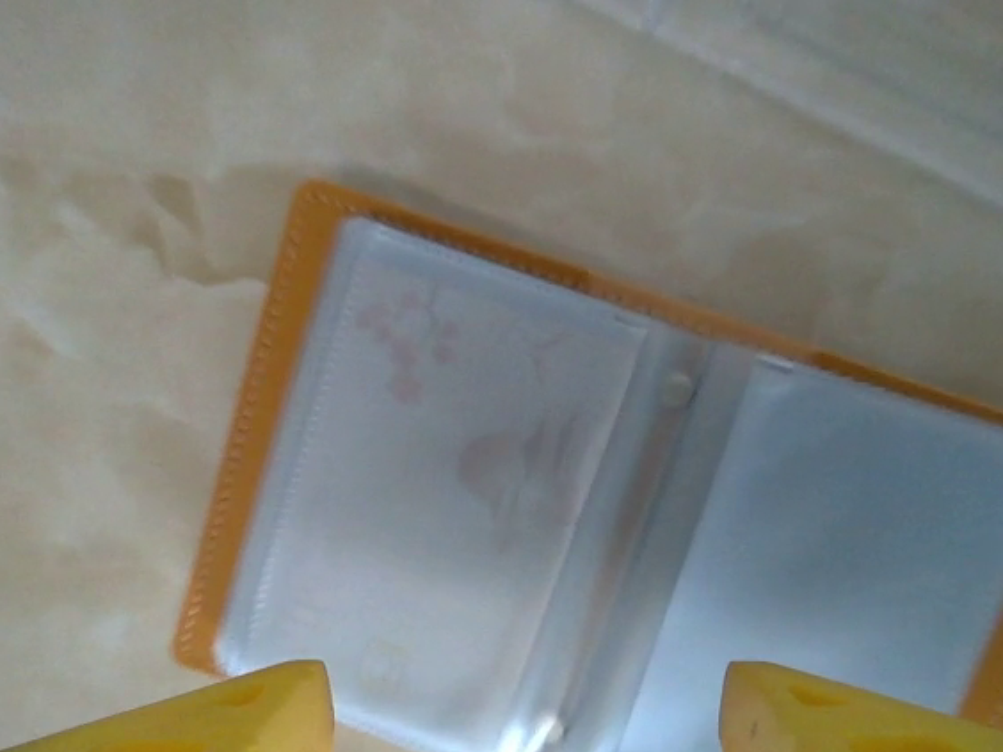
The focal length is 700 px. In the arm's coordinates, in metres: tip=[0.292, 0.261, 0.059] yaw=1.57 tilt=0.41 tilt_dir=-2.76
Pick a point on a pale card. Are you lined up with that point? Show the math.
Pale card: pixel (443, 516)
Spot straight below the gripper: (558, 606)
Gap right in the picture ≈ -0.022 m
Gap up in the picture ≈ 0.017 m
Picture right, in the arm's axes = (cos(yaw), sin(yaw)) = (cos(1.57), sin(1.57)) = (0.001, 1.000)
Picture up, in the arm's axes = (-sin(yaw), cos(yaw)) = (-1.000, 0.001)
Move = gap right · picture right + gap up · picture up = -0.022 · (0.001, 1.000) + 0.017 · (-1.000, 0.001) = (-0.017, -0.022) m
Goal = tip + move = (0.292, 0.261) + (-0.017, -0.022) = (0.275, 0.239) m
Length of the move = √((-0.017)² + (-0.022)²) = 0.028 m
Lined up (within 0.02 m)? 0.028 ≥ 0.02, so no
